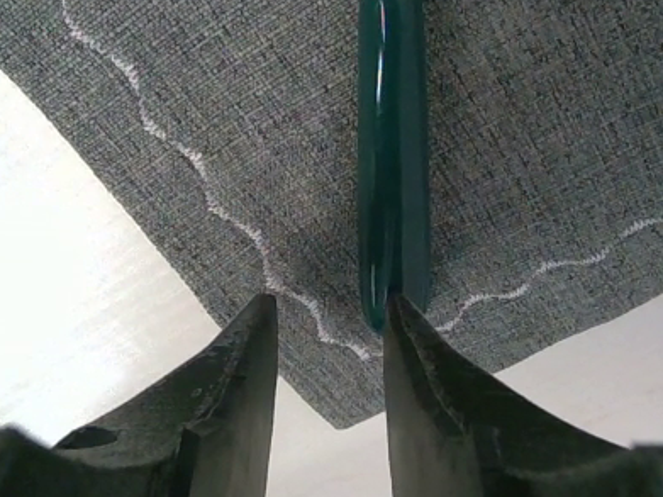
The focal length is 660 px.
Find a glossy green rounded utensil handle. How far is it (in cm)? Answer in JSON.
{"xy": [392, 106], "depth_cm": 12.8}
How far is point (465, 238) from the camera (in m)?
0.153
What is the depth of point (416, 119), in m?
0.131
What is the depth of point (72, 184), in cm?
15.0
